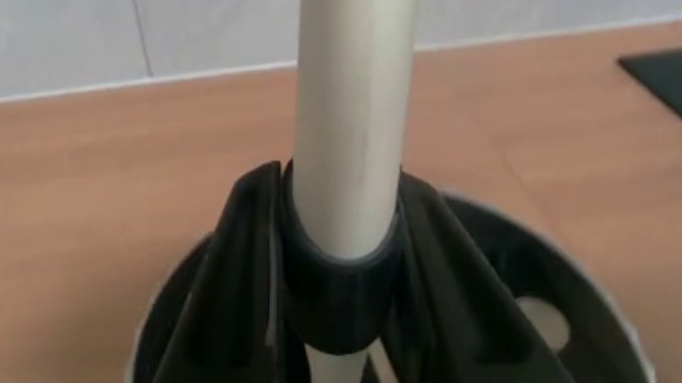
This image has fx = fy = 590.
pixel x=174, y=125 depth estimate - 592 mm
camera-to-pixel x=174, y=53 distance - 658 mm
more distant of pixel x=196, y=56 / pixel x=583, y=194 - pixel x=196, y=56
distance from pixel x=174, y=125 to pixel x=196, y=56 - 112 mm
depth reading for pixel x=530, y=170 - 578 mm
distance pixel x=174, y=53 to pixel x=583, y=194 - 452 mm
